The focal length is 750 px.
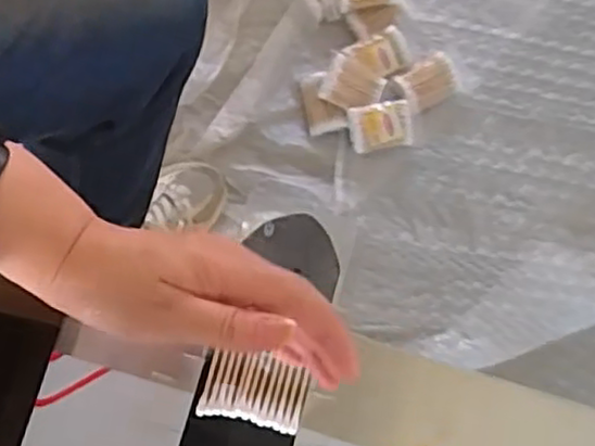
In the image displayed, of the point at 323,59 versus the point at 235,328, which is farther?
the point at 323,59

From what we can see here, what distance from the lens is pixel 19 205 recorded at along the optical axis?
32.3cm

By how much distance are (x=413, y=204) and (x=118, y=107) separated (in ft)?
1.706

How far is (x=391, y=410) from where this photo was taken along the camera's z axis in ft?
1.399

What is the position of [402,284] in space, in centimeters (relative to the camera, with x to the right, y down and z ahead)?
(12.1, 7.4, 90.1)

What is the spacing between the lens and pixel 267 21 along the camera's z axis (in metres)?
0.943

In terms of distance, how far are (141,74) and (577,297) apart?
2.106 ft

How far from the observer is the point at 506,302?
0.906 m

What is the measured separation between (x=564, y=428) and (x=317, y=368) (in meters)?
0.154

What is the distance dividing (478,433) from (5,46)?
34.0 cm

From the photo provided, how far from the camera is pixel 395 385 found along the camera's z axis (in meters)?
0.430

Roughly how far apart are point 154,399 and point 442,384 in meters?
0.164

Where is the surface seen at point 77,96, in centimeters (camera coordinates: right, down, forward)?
(-13.3, -7.7, 44.2)

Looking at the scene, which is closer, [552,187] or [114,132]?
[114,132]

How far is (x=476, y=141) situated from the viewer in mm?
950

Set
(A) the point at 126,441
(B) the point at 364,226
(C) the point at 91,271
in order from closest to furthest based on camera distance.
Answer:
(C) the point at 91,271 < (A) the point at 126,441 < (B) the point at 364,226

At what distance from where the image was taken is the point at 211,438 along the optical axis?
1.350ft

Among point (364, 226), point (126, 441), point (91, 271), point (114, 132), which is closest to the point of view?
point (91, 271)

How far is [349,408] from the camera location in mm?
424

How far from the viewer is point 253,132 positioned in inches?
35.85

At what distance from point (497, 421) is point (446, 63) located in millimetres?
605

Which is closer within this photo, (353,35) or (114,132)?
(114,132)

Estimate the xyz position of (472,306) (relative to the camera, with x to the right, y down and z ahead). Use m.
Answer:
(0.202, 0.099, 0.902)
